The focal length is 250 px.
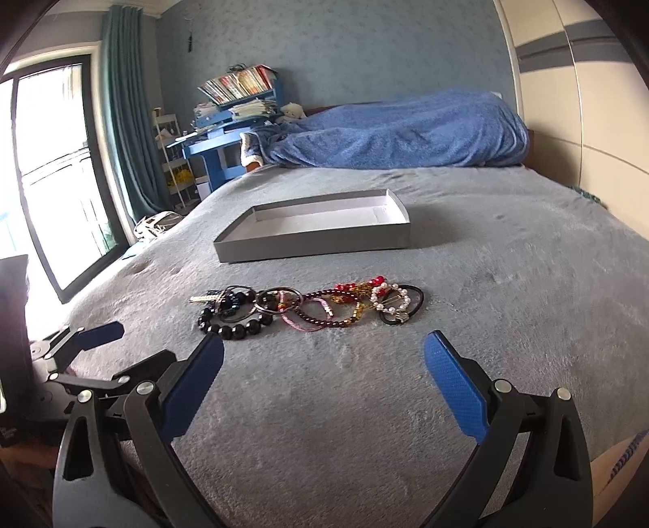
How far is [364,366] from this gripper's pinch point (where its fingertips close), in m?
0.072

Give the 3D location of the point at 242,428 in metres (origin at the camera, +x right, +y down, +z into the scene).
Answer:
(-0.055, 0.113, 0.141)

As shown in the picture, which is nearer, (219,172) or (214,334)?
(214,334)

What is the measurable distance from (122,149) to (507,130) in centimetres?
246.7

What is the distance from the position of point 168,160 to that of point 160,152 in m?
0.123

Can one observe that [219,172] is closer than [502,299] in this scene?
No

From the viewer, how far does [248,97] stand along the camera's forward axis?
152.3cm

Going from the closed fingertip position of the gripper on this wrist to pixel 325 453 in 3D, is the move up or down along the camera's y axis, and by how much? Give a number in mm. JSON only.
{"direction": "down", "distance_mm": 78}

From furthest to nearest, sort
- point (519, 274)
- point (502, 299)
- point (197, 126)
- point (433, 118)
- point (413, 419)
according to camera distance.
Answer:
point (197, 126)
point (433, 118)
point (519, 274)
point (502, 299)
point (413, 419)

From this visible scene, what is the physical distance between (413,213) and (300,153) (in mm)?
830

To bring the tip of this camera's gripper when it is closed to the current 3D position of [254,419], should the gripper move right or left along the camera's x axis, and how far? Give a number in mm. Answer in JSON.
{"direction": "left", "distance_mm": 49}

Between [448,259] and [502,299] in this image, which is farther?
[448,259]

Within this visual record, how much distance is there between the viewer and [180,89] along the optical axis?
1659 millimetres

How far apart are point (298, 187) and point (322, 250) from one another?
1.588 ft

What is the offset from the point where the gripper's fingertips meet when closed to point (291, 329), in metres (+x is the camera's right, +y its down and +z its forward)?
(-0.029, 0.023, 0.101)

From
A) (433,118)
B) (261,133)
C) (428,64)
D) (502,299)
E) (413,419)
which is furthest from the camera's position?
(428,64)

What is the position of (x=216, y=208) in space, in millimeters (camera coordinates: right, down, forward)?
(-316, -175, 692)

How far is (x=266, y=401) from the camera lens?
0.528ft

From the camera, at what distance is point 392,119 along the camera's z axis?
41.81 inches

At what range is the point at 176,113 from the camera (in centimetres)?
180.2

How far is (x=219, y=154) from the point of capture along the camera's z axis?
1.955 metres

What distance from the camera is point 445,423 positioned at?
123mm

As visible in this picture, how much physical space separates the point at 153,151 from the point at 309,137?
1576 millimetres

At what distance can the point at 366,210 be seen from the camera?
1.580ft

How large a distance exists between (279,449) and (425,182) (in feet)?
2.337

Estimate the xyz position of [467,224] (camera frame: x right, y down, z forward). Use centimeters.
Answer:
(25.2, -7.2, 37.5)

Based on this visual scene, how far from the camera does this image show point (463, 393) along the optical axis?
6.9 cm
